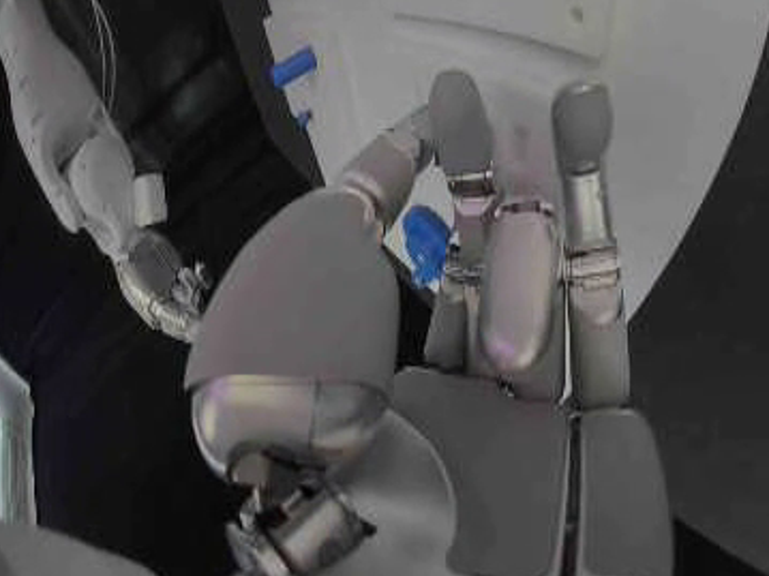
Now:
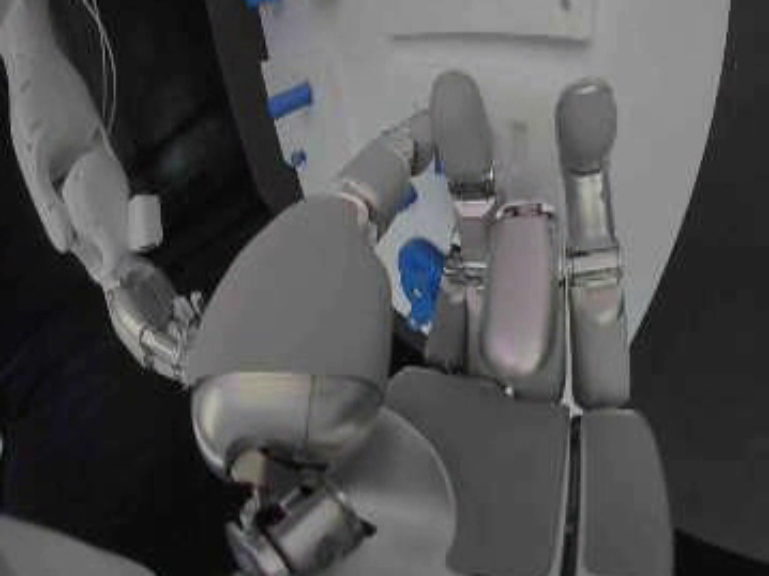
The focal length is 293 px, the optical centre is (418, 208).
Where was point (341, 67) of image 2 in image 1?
[343, 35]
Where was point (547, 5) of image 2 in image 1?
[558, 13]
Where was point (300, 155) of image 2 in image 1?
[308, 114]
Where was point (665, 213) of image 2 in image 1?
[661, 237]
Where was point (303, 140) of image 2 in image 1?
[309, 100]
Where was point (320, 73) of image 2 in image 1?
[323, 40]
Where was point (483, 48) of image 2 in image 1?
[487, 41]
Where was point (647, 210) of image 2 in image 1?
[645, 232]
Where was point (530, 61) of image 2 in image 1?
[536, 64]
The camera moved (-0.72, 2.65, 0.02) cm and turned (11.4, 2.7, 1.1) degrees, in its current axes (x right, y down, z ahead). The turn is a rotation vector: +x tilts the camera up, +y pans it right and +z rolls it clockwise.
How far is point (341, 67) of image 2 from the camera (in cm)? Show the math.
Same point in image 1: (343, 35)
Lens distortion: too large to triangulate
Estimated depth ~ 20.9 cm
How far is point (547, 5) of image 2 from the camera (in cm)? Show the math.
Same point in image 1: (558, 13)
Lens distortion: too large to triangulate
Estimated depth ~ 9.7 cm
